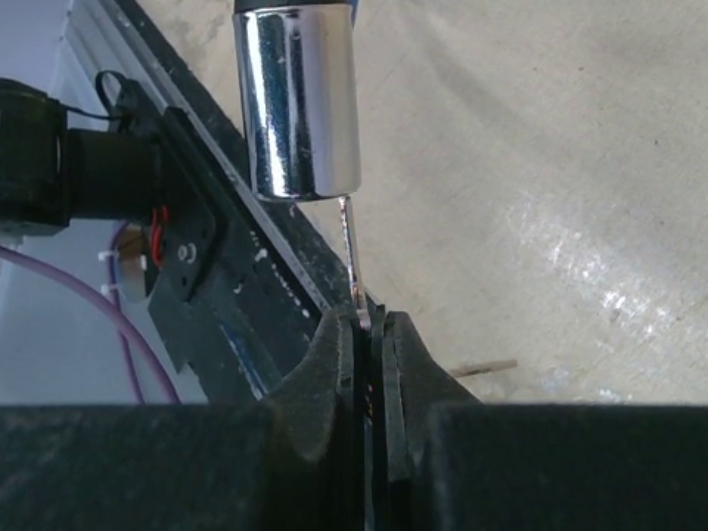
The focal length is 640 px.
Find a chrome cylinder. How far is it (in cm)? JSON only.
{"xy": [297, 70], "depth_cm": 12.6}
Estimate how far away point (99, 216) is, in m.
0.431
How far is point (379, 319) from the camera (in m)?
0.125
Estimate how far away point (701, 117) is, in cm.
20.2
